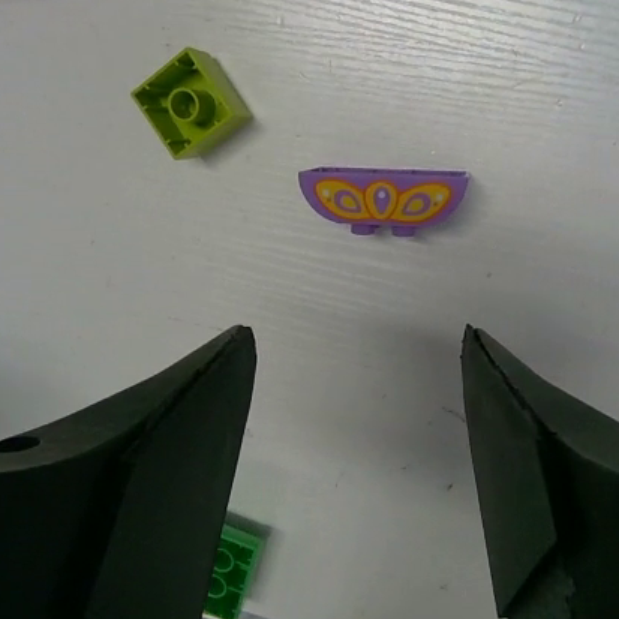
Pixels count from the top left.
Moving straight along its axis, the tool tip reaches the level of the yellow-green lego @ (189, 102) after thirteen centimetres.
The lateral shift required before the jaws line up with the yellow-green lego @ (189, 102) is seven centimetres left.
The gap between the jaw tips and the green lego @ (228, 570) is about nineteen centimetres.
